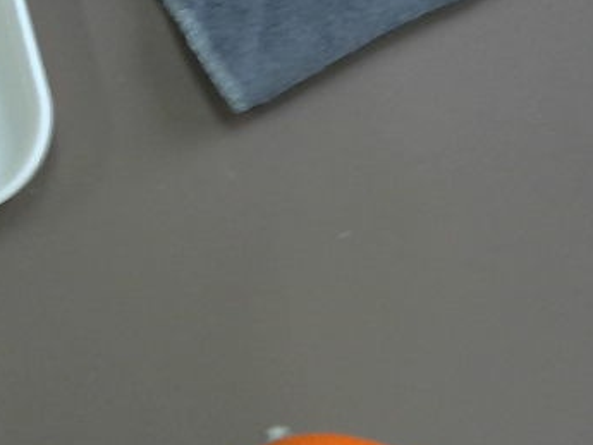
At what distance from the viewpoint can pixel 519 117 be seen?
0.275 meters

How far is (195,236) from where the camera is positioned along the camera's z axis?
277 mm

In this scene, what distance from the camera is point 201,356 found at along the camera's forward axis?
27.5 centimetres

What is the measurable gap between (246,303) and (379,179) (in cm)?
6.2

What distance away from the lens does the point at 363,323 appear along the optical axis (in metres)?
0.274

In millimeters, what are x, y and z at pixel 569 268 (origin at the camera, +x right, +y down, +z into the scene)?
(91, 15, 273)

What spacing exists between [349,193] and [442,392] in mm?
73

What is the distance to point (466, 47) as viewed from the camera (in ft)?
0.908

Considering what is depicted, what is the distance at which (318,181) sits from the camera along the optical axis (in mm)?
276

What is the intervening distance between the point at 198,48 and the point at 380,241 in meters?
0.090

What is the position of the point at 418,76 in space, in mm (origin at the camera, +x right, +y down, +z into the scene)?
(43, -51, 277)

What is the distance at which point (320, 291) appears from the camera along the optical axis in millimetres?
275

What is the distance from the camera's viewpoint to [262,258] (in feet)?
0.905

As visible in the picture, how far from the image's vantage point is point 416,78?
27.7 centimetres

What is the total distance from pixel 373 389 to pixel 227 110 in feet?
0.353

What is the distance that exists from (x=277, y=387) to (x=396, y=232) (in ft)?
0.217

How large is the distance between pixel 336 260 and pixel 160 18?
0.107 meters

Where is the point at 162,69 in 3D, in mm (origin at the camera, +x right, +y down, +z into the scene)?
(-48, -55, 279)
